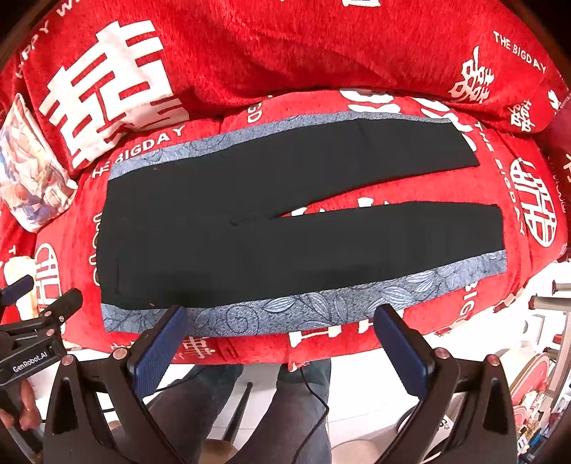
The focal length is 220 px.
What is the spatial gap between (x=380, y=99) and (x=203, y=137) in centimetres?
40.9

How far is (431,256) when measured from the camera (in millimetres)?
295

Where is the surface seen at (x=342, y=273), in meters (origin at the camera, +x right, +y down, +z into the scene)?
(0.089, 0.044, 0.308)

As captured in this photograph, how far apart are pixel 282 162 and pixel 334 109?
182mm

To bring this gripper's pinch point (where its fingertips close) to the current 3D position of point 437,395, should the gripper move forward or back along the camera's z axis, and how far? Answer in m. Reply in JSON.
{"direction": "back", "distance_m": 0.086}

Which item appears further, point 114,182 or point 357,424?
point 357,424

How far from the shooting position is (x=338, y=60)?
0.986ft

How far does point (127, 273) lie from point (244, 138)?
331 mm

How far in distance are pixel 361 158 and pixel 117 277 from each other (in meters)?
0.485

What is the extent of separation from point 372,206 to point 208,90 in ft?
1.234

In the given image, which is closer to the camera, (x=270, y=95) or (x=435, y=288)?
(x=435, y=288)

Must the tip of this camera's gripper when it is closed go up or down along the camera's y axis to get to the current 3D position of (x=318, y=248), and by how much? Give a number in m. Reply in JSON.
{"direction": "up", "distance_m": 0.029}

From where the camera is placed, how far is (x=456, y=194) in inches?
12.54

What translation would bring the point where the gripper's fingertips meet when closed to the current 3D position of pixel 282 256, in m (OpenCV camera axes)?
(0.002, -0.018, 0.190)

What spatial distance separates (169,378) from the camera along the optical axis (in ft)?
2.501

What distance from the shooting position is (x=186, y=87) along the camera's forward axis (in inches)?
12.33

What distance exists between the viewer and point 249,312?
0.315m

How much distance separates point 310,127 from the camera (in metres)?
0.365

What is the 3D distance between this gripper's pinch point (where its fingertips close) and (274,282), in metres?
0.186

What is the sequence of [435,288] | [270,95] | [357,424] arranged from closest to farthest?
[435,288] → [270,95] → [357,424]

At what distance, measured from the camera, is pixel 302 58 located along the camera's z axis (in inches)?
11.80

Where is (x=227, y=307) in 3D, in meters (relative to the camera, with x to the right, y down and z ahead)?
(-0.079, 0.097, 0.316)

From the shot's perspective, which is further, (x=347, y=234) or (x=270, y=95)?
(x=270, y=95)

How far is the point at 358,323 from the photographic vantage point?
0.317 m

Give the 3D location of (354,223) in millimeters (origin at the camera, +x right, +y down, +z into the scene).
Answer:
(113, -30, 320)

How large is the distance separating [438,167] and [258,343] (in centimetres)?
45.7

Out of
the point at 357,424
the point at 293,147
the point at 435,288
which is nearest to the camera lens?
the point at 435,288
